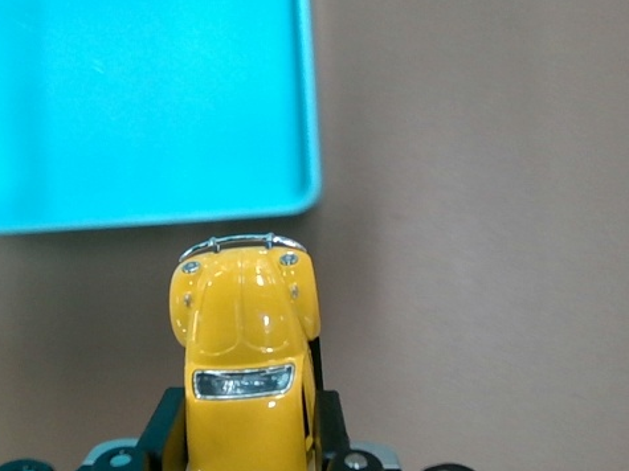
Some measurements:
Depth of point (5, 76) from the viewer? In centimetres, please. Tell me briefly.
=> It's about 36 centimeters away.
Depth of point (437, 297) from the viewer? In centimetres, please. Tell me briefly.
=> It's about 32 centimeters away.
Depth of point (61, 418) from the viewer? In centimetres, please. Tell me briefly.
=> It's about 36 centimeters away.
